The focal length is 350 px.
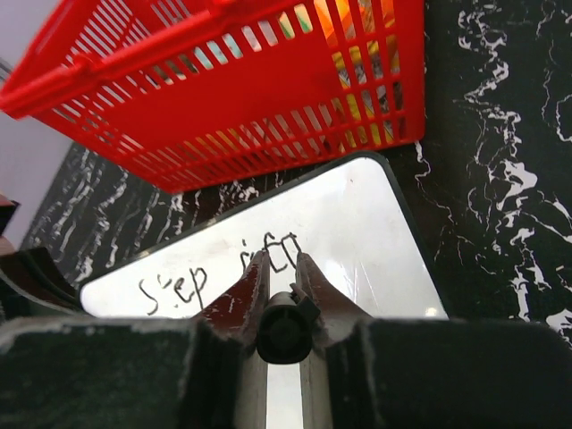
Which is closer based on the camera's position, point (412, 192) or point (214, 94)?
point (214, 94)

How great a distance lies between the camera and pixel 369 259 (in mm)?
251

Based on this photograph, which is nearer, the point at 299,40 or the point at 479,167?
the point at 299,40

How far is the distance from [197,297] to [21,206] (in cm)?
65.6

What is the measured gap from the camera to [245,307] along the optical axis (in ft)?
0.293

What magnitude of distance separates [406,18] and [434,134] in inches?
6.72

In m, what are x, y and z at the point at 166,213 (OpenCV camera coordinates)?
(-0.189, -0.008, 0.538)

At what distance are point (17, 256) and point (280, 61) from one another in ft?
0.972

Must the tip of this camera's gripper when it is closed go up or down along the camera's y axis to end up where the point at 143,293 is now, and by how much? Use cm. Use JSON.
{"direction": "down", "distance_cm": 4.5}

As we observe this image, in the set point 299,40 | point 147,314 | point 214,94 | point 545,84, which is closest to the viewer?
point 299,40

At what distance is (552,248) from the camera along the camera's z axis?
0.296 metres

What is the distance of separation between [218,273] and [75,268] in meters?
0.414

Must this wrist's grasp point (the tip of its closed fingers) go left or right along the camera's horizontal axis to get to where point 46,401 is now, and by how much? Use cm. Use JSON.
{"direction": "left", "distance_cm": 1.9}

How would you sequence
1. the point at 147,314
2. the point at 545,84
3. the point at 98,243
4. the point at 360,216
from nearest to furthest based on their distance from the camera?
the point at 360,216, the point at 147,314, the point at 545,84, the point at 98,243

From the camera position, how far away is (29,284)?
305mm

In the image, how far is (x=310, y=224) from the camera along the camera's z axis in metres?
0.259

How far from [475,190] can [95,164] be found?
0.691 m

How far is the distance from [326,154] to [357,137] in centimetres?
4.7

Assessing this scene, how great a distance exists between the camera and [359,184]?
9.76 inches

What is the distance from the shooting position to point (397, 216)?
244 millimetres

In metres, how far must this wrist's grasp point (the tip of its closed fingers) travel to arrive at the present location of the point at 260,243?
0.122

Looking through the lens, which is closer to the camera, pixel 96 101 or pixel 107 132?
pixel 96 101

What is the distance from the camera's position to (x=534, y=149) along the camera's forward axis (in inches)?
13.52

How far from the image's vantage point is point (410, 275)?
245 mm

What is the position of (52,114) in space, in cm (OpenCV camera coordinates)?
(-25.5, -11.2, 37.3)

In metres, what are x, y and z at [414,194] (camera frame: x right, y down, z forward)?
(0.134, -0.026, 0.376)

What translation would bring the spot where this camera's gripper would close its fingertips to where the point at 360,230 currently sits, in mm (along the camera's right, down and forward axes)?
(53, -11, 101)
